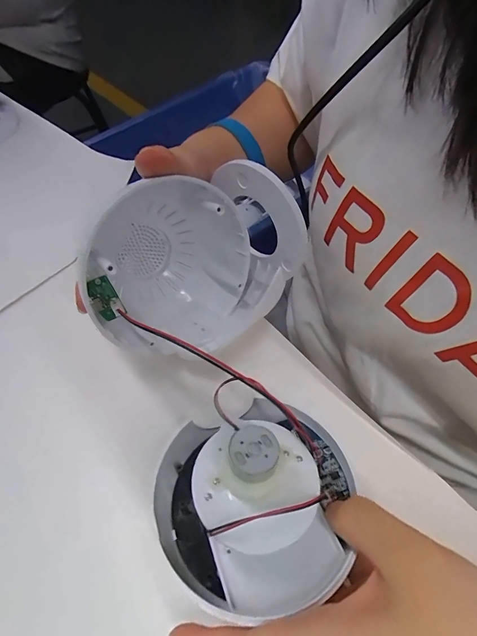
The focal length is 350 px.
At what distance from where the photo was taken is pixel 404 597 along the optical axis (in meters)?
0.13

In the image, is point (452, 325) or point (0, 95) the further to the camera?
point (0, 95)

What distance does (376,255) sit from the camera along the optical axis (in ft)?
0.70

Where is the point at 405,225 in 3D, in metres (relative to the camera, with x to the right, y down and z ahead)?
(0.096, -0.053, 0.198)

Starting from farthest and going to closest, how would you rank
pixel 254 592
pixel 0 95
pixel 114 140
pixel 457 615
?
pixel 114 140 > pixel 0 95 > pixel 254 592 > pixel 457 615

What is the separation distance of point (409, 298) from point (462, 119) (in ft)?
0.31

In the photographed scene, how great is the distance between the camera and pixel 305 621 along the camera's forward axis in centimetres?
13.8

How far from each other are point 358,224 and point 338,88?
0.08m

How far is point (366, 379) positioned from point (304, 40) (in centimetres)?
25.5

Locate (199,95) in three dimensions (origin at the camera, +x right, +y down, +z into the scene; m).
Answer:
(-0.082, -0.473, 0.733)

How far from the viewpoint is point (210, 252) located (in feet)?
0.82

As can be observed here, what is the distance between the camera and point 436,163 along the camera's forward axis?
0.18 meters

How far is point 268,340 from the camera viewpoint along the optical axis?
0.26 meters

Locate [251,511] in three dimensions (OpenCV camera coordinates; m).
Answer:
(0.006, 0.091, 0.163)

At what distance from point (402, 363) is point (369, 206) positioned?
105 millimetres

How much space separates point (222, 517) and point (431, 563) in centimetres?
8.7

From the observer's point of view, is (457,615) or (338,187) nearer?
(457,615)

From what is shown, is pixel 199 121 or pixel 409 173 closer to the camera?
pixel 409 173

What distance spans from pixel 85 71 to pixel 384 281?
4.031 ft

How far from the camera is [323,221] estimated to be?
0.24 meters

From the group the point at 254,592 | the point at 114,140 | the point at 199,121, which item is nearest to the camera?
the point at 254,592

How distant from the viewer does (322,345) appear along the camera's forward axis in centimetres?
34.4

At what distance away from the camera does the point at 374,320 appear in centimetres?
23.2
